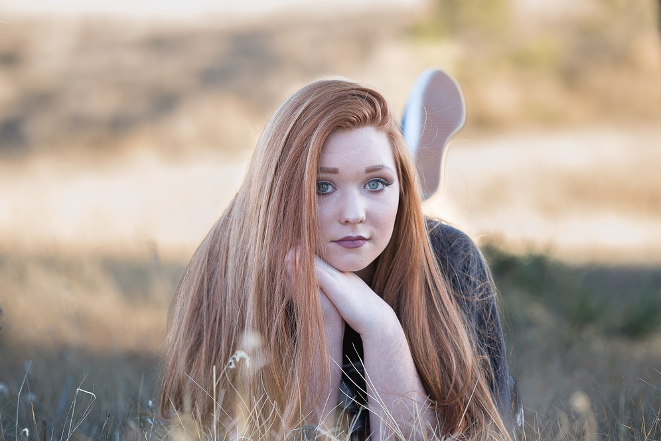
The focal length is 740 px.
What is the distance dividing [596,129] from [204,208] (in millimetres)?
15312

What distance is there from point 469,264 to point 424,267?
0.67 feet

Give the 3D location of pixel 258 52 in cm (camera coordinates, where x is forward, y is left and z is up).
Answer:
(3347, 326, 763)

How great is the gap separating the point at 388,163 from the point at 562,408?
119 cm

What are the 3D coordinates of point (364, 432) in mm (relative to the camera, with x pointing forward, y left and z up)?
(2206, -101, -629)

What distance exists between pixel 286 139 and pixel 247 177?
207 mm

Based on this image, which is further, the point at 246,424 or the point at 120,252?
the point at 120,252

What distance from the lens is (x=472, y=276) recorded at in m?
2.17

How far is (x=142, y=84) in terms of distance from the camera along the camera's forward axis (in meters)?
29.4

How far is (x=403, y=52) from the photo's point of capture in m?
26.0

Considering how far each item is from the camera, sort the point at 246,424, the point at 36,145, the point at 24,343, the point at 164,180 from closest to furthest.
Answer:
the point at 246,424
the point at 24,343
the point at 164,180
the point at 36,145

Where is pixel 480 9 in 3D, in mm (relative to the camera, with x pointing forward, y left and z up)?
(24769, -5049, 7078)

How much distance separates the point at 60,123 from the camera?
25.8 m

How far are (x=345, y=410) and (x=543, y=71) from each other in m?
27.8

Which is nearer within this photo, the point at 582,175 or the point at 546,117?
the point at 582,175

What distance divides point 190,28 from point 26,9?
745 centimetres

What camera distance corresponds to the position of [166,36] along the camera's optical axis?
34951 millimetres

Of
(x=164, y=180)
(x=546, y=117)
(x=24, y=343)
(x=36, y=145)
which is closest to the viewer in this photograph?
(x=24, y=343)

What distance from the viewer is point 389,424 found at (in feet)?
6.26

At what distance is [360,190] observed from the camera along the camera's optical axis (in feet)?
6.28

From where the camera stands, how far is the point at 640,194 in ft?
41.8

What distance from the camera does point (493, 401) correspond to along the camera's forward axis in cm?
207

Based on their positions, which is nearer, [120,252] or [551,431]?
[551,431]
